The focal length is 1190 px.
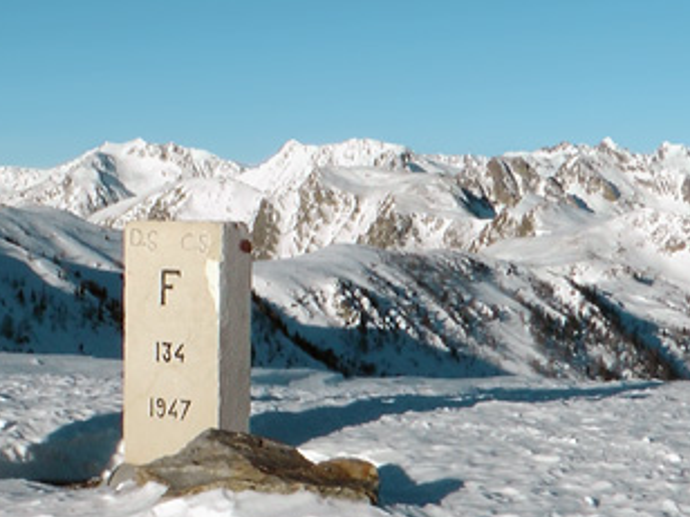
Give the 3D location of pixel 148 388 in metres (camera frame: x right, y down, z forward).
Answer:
(-1.23, 0.82, 7.34)

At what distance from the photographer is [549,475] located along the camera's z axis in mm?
7414

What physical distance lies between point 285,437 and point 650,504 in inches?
109

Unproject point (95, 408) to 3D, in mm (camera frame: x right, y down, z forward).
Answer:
(-1932, 1169, 9030)

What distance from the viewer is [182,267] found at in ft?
23.8

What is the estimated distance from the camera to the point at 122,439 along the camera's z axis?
26.1 feet

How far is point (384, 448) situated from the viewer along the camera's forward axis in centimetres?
791

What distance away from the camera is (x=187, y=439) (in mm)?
7256

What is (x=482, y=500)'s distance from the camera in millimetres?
6650

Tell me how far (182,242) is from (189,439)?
1210 mm

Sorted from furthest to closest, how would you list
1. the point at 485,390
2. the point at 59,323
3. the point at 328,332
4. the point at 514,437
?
the point at 328,332
the point at 59,323
the point at 485,390
the point at 514,437

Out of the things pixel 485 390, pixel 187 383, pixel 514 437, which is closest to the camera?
pixel 187 383

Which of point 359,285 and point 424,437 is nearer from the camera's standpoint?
point 424,437

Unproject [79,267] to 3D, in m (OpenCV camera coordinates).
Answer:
(-10.22, 0.37, 44.79)

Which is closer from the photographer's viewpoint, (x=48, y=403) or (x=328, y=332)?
(x=48, y=403)

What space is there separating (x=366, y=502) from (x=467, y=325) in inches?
2910

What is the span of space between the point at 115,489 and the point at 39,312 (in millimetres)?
30183

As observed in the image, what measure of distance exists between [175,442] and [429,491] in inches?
61.9

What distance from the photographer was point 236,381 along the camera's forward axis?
7542 mm

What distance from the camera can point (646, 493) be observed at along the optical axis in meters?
7.20

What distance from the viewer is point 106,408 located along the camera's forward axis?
9068 millimetres

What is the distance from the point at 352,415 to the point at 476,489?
285 cm

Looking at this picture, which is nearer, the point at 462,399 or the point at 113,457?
the point at 113,457
